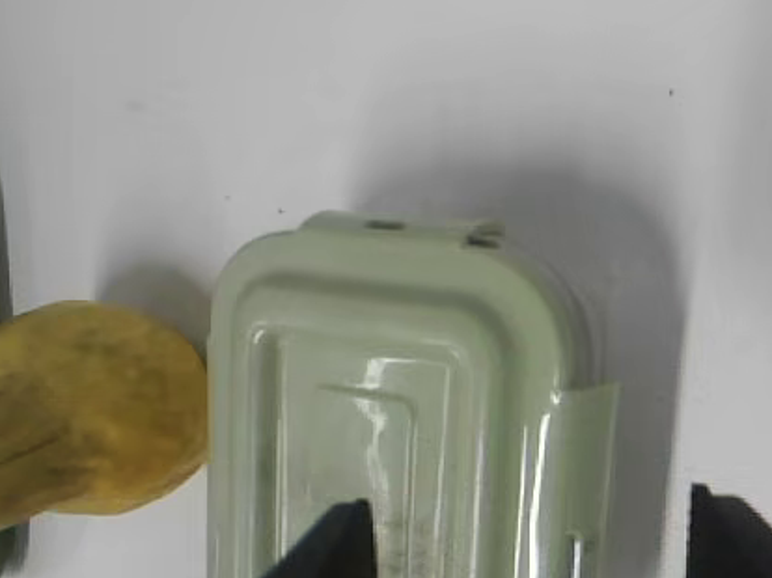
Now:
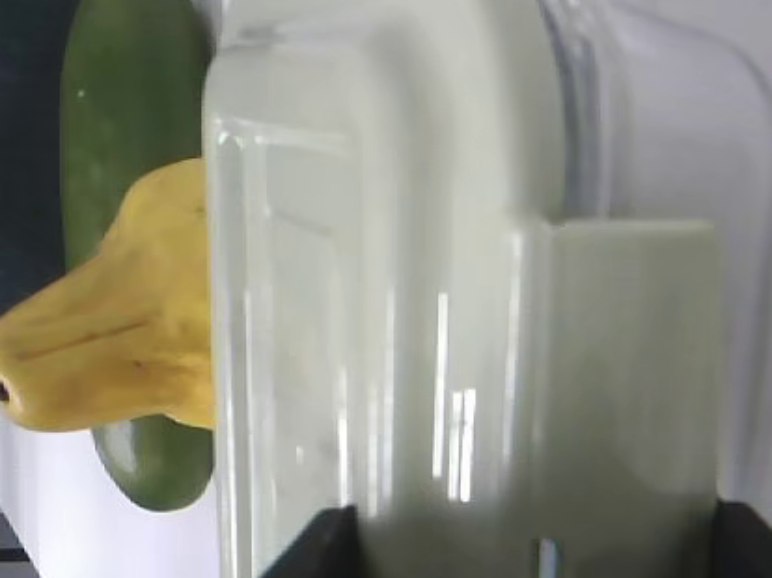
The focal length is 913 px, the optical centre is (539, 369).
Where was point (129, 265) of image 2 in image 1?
[31, 396]
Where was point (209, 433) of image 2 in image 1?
[7, 527]
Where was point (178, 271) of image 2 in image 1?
[76, 396]
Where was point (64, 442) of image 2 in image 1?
out of view
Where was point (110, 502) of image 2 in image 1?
out of view
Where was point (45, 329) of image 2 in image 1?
out of view
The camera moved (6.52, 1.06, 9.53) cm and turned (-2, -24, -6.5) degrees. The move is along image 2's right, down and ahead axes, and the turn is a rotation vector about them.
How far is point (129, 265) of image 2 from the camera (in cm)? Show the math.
Match in image 1: (31, 396)
Lens distortion: small
With the camera's turn undone = (31, 396) rotated by (2, 24, 6.5) degrees = (459, 332)
Shift in x = 459 - 129 = 330 px
Pixels from centre = 459 - 539 = -80 px
Depth = (focal length * move right - pixels from centre * move ahead) / shift = (913 * 6.52 - (-80) * 9.53) / 330 = (5952.76 - (-762.4)) / 330 = 6715.16 / 330 = 20.3 cm
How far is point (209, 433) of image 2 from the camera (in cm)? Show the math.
Match in image 1: (7, 527)
Lens distortion: small
With the camera's turn undone = (7, 527) rotated by (2, 24, 6.5) degrees = (430, 442)
Shift in x = 430 - 209 = 221 px
Pixels from centre = 430 - 539 = -109 px
Depth = (focal length * move right - pixels from centre * move ahead) / shift = (913 * 6.52 - (-109) * 9.53) / 221 = (5952.76 - (-1038.77)) / 221 = 6991.53 / 221 = 31.6 cm
